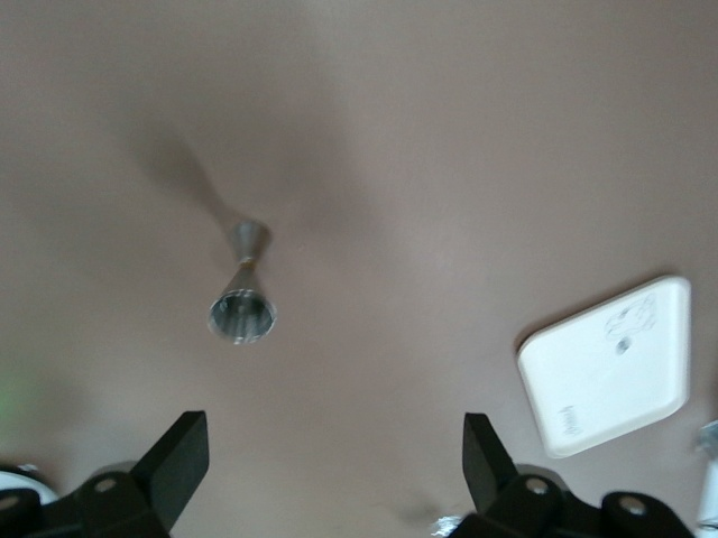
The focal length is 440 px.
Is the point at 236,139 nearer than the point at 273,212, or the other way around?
the point at 236,139

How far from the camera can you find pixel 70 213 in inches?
14.65

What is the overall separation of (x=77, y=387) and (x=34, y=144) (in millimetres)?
277

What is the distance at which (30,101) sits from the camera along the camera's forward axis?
32.1 cm

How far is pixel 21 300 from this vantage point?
0.412m

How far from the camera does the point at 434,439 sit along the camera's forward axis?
0.646 meters

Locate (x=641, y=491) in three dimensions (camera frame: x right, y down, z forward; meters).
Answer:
(0.557, 0.436, 0.862)

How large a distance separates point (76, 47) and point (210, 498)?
0.598 meters

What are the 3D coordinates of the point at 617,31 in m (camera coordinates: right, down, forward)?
(0.213, -0.202, 0.359)

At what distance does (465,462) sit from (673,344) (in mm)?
608

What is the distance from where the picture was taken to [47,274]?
15.76 inches

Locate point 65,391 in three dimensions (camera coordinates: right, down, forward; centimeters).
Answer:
(-33.3, 13.2, 48.3)

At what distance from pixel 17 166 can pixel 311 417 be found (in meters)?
0.414

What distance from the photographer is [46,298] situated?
0.414m

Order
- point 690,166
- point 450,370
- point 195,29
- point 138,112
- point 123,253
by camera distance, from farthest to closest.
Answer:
point 450,370
point 690,166
point 123,253
point 138,112
point 195,29

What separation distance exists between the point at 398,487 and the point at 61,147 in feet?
2.134

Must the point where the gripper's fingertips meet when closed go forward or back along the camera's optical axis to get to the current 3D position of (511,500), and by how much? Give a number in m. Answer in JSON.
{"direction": "back", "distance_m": 0.065}

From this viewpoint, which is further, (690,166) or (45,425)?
(45,425)

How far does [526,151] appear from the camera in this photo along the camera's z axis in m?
0.407

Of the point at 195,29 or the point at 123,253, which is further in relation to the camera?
the point at 123,253

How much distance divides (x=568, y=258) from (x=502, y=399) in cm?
23.7

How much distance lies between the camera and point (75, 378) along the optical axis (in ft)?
1.553

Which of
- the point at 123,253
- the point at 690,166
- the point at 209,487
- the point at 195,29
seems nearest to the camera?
the point at 195,29

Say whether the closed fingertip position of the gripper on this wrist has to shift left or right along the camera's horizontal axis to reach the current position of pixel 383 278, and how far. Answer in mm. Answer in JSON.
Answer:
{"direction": "right", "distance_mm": 32}

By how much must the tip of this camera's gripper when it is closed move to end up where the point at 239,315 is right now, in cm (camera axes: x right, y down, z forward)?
(-8.3, -3.1, 16.5)

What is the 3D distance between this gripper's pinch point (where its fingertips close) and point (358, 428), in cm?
46.5

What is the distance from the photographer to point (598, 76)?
1.240ft
